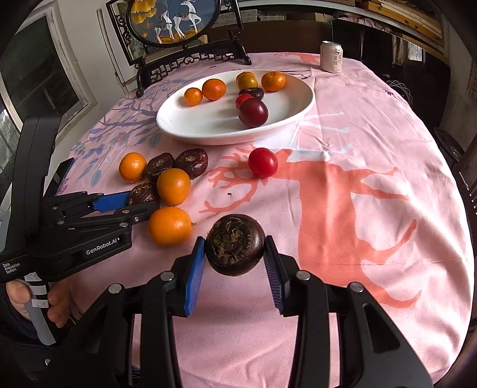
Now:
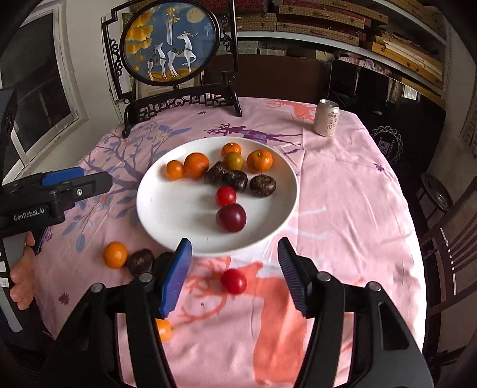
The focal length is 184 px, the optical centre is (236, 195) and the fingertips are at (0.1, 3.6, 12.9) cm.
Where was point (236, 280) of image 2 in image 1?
[266, 158]
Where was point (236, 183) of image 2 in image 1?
[254, 93]
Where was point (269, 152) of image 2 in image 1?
[281, 75]
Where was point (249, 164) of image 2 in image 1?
[263, 84]
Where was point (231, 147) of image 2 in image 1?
[245, 73]
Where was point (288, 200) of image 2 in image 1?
[306, 96]
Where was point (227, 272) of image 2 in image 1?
[255, 151]
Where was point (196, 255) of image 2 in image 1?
[219, 139]
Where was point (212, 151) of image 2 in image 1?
[227, 82]
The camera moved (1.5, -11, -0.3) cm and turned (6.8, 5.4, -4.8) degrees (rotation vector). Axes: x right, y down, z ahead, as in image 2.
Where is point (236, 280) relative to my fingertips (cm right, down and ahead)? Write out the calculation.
Same point in image 1: (266, 158)
Lens distortion: too large to triangulate
Estimated depth ≈ 18.6 cm
Right of the camera ≈ 0.0 cm
Down from the camera ≈ 9.4 cm
Offset = (right, down, depth) - fingertips = (0.0, 9.4, 18.6) - (0.1, 3.6, 12.9) = (-0.1, 5.8, 5.7) cm
Is that point where the fingertips would close? no
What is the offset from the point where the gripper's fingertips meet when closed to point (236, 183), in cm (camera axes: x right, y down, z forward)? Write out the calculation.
Same point in image 1: (254, 93)
Lens distortion: too large to triangulate
Estimated depth ≈ 28.1 cm
Right of the camera ≈ 0.1 cm
Down from the camera ≈ -1.7 cm
Offset = (right, down, depth) - fingertips = (0.1, -1.7, 28.1) - (0.1, 3.6, 12.9) = (0.0, -5.3, 15.2) cm
Is that point where the fingertips would close? no
